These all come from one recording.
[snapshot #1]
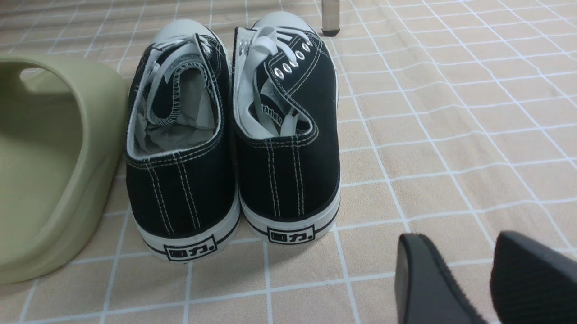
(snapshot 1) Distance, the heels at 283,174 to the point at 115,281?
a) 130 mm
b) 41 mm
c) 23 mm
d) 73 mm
a
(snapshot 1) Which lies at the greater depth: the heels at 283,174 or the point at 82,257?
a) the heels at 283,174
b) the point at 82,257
b
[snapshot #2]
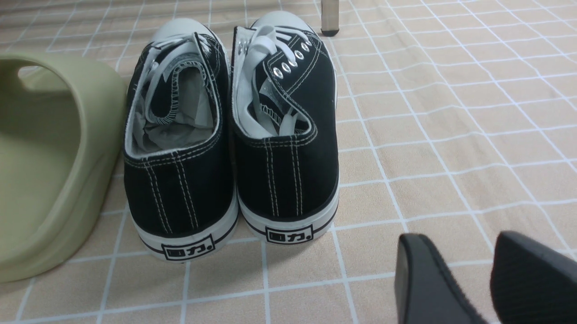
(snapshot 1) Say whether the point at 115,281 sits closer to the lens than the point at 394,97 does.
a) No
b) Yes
b
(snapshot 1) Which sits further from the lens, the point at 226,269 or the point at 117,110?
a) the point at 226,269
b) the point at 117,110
b
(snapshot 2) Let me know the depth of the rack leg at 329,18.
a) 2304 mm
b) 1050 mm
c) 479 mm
c
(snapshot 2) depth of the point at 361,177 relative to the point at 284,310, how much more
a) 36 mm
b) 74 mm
b
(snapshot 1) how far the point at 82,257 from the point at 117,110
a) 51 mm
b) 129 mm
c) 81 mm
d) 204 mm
b
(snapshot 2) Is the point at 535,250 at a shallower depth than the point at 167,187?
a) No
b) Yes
b
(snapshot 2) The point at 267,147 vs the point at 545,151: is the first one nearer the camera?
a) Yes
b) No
a
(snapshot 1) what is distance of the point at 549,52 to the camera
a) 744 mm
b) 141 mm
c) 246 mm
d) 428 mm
d
